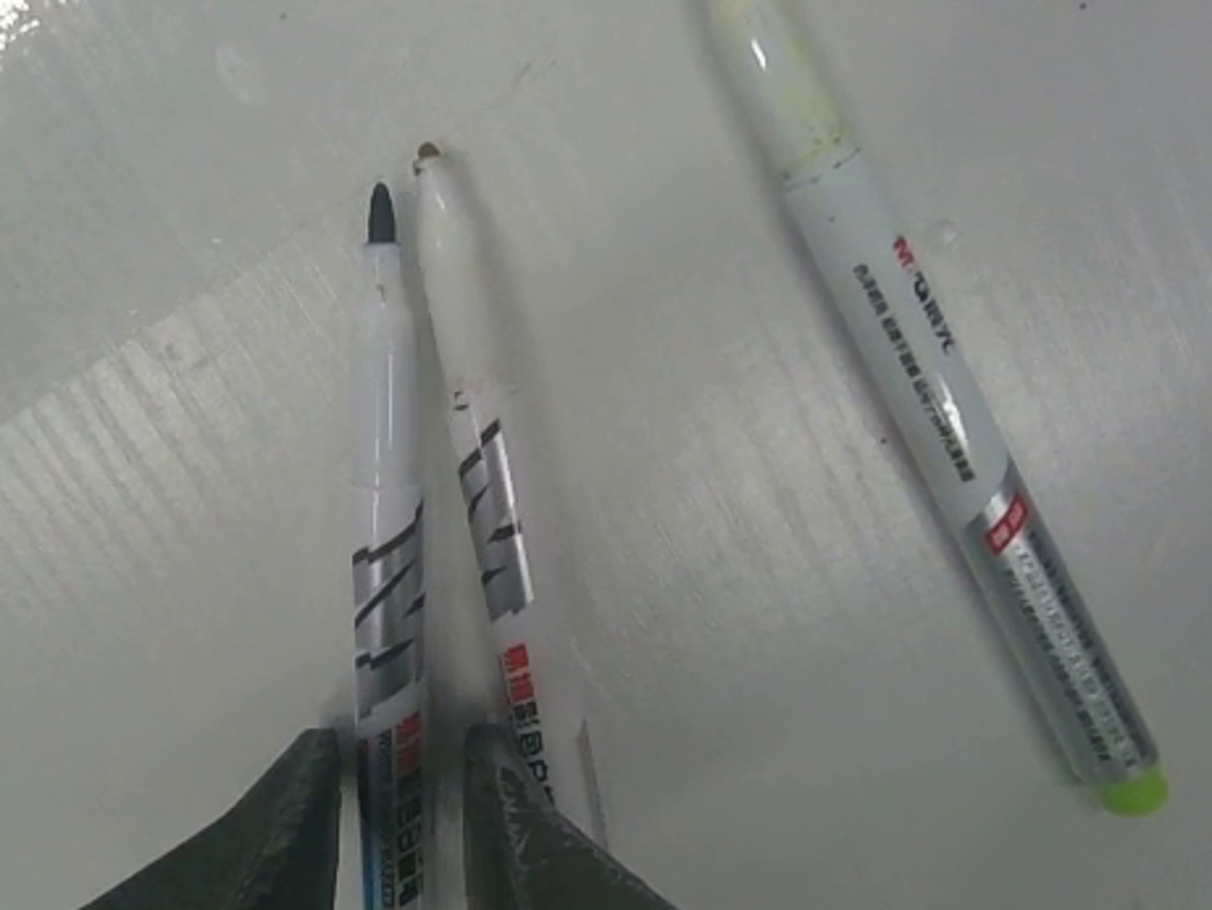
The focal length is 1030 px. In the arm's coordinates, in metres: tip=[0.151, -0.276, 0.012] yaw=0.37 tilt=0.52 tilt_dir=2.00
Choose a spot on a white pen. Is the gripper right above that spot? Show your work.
White pen: pixel (879, 287)
Where the gripper would land: (400, 746)
Error right in the image ≈ 0.058 m
Error up in the image ≈ 0.066 m
Image right, in the arm's axes = (cos(yaw), sin(yaw)) = (cos(0.37), sin(0.37)) = (0.932, 0.362)
Image up, in the arm's axes = (-sin(yaw), cos(yaw)) = (-0.362, 0.932)
Move = error right * image right + error up * image up = 0.058 * (0.932, 0.362) + 0.066 * (-0.362, 0.932) = (0.030, 0.083) m
Target = tip + move = (0.151, -0.276) + (0.030, 0.083) = (0.181, -0.193) m
Distance to move = sqrt(0.030^2 + 0.083^2) = 0.088 m
Lined up (within 0.02 m)? 0.088 >= 0.02, so no
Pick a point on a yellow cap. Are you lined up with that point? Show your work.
Yellow cap: pixel (1142, 795)
Where the gripper would land: (400, 746)
Error right in the image ≈ 0.103 m
Error up in the image ≈ -0.002 m
Image right, in the arm's axes = (cos(yaw), sin(yaw)) = (cos(0.37), sin(0.37)) = (0.932, 0.362)
Image up, in the arm's axes = (-sin(yaw), cos(yaw)) = (-0.362, 0.932)
Move = error right * image right + error up * image up = 0.103 * (0.932, 0.362) + (-0.002) * (-0.362, 0.932) = (0.097, 0.035) m
Target = tip + move = (0.151, -0.276) + (0.097, 0.035) = (0.248, -0.241) m
Distance to move = sqrt(0.097^2 + 0.035^2) = 0.103 m
Lined up (within 0.02 m)? 0.103 >= 0.02, so no
